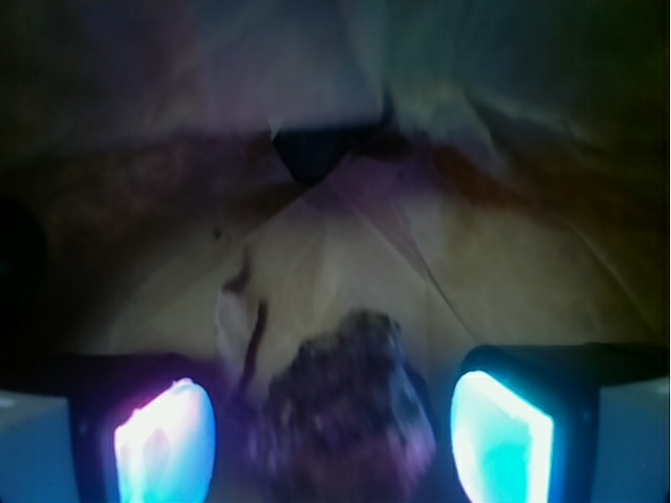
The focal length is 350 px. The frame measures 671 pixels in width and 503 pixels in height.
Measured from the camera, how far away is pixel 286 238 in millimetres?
86

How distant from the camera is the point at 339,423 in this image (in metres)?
0.08

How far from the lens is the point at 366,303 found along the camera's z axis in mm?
84

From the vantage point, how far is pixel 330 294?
84 millimetres

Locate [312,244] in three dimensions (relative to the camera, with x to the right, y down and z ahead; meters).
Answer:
(-0.001, -0.003, 0.086)

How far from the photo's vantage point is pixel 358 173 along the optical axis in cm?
8.9

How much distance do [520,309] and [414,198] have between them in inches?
1.49

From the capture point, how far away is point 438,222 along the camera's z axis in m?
0.09

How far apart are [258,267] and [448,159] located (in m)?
0.06

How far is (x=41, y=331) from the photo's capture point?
77mm

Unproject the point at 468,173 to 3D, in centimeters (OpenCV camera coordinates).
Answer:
(3.8, -2.1, 8.6)

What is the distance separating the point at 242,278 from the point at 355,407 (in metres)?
0.04

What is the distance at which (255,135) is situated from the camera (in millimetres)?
88

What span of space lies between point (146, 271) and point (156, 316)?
0.037ft

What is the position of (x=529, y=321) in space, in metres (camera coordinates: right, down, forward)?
(0.052, 0.016, 0.083)

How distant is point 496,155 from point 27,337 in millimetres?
123

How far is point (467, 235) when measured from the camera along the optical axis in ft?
0.28

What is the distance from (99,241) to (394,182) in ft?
0.24
